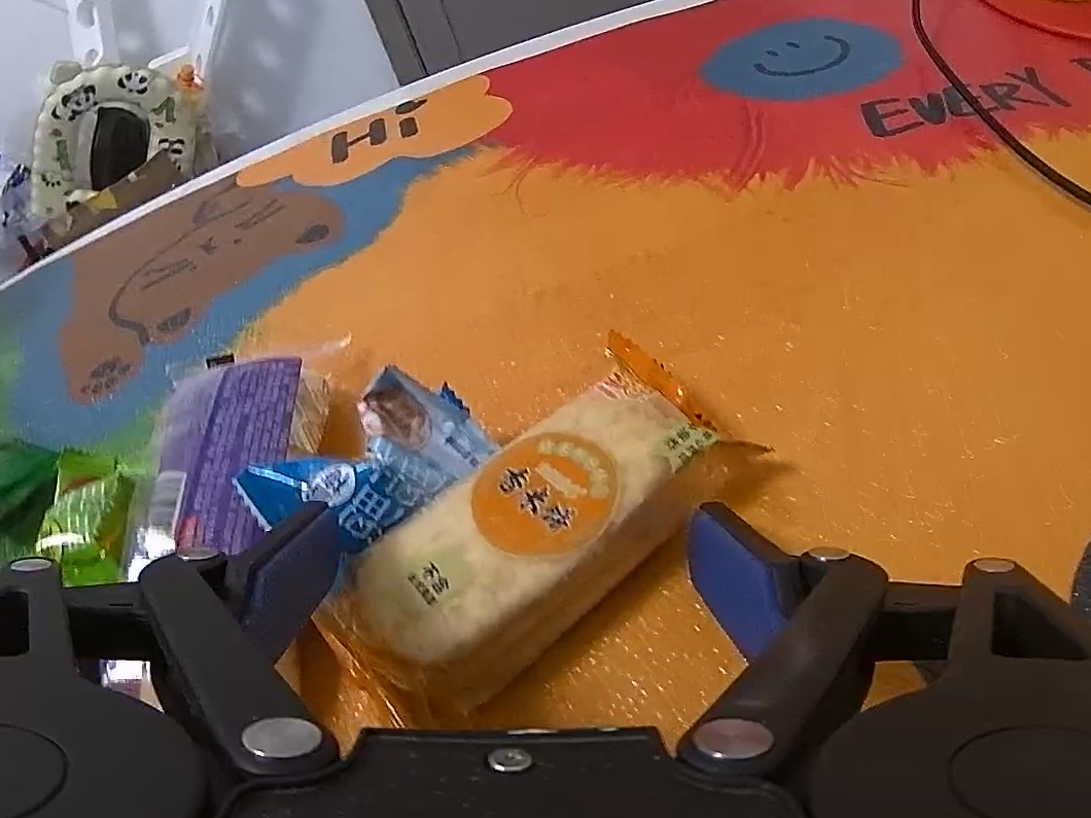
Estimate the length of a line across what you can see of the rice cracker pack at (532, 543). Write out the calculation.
Physical span ≈ 3.6 cm
Opposite edges: (472, 473), (588, 609)
Apparent span = sqrt((588 - 472)^2 + (609 - 473)^2) = 179 px
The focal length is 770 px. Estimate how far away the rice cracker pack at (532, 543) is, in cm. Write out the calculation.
Distance = focal length * physical span / apparent span = 770 * 3.6 / 179 = 15.5 cm
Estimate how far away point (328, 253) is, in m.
0.309
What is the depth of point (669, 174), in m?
0.274
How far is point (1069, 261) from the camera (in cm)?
17.9
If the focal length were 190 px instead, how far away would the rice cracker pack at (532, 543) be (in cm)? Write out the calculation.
Distance = focal length * physical span / apparent span = 190 * 3.6 / 179 = 3.8 cm
